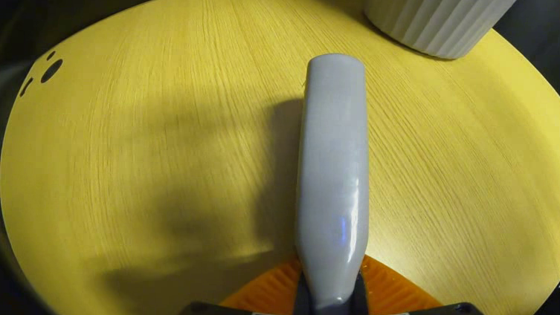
The yellow desktop at pixel x=155, y=137 — depth?
A: 16.5cm B: 7.7cm
A
Who is nearer to the camera, the point at x=245, y=96 or the grey broom at pixel x=333, y=166?
A: the point at x=245, y=96 B: the grey broom at pixel x=333, y=166
B
From the viewpoint of this shot, is the point at x=442, y=131 under 30cm away?
A: No B: Yes
B
From where this photo was taken, how far away is the point at x=209, y=230?
A: 14.0cm B: 23.0cm C: 8.5cm D: 5.2cm
A
I want to know how far the yellow desktop at pixel x=155, y=137 is from the grey broom at pixel x=333, y=166.
A: 13.6cm B: 8.4cm C: 3.2cm D: 5.2cm
A
The point at x=390, y=205 or the point at x=284, y=86, which one's closer?
A: the point at x=284, y=86 B: the point at x=390, y=205
B
